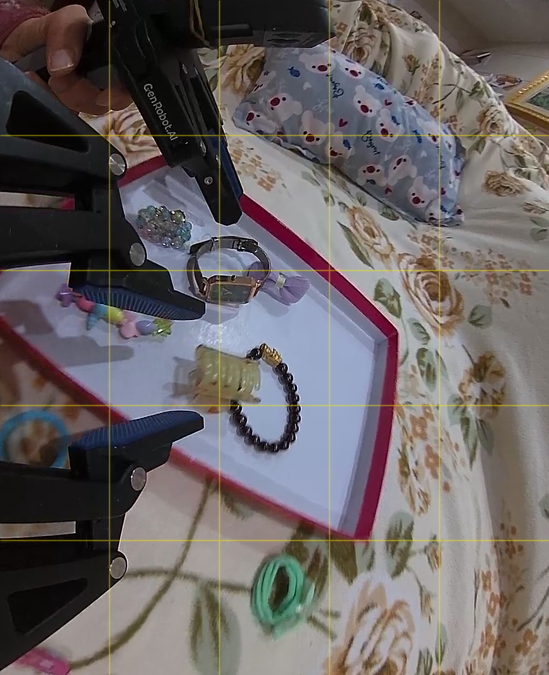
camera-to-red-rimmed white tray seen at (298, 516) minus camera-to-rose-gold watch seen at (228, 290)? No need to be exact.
roughly -58 millimeters

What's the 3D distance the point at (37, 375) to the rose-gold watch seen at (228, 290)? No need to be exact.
roughly 134 millimeters

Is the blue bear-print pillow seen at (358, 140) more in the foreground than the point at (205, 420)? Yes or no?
no

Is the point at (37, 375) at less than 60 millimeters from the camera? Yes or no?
no

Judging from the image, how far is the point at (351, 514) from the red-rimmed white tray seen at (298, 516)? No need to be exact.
roughly 65 millimeters

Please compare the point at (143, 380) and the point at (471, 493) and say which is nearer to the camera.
the point at (143, 380)

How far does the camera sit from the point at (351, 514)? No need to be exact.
roughly 192 millimeters

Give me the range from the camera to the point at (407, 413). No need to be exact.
roughly 315 millimeters

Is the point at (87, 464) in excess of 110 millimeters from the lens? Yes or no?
no

